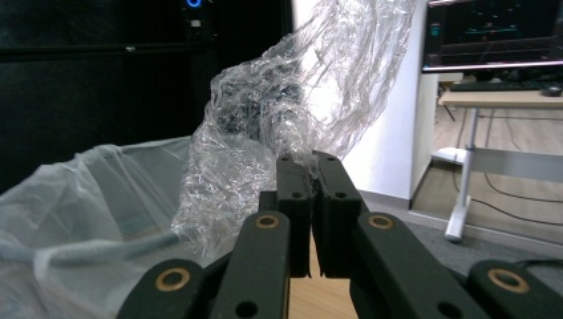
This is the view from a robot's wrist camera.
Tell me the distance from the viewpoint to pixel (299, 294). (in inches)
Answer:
17.8 in
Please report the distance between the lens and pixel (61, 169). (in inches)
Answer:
11.5 in
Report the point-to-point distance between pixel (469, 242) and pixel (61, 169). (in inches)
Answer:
66.7 in
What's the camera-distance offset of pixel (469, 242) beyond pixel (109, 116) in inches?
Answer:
11.6 in
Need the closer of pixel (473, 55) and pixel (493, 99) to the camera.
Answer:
pixel (493, 99)
